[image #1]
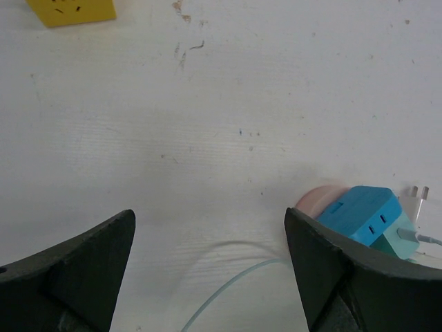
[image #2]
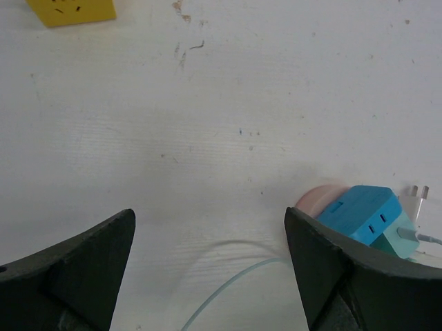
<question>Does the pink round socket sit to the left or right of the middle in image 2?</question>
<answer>Right.</answer>
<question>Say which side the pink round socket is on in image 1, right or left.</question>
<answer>Right.</answer>
